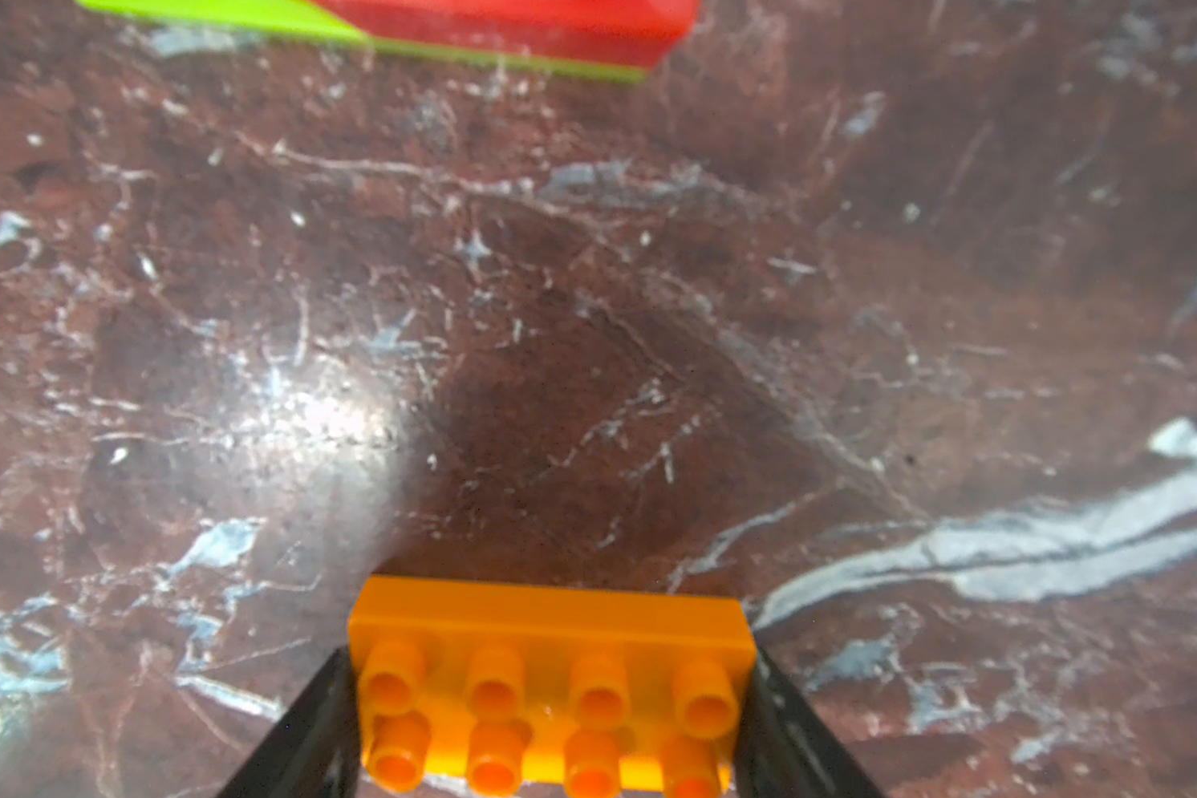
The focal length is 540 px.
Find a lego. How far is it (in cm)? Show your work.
Pixel: (515, 684)
Endpoints: (357, 681), (741, 709)
Size in pixels = sqrt((741 - 357)**2 + (709 - 681)**2) = 385 px
Real size ~ 5.8 cm
Depth = focal length * real size / size in pixels = 540 * 5.8 / 385 = 8.1 cm
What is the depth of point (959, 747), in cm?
10.1
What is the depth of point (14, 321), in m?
0.082
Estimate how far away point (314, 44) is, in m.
0.068
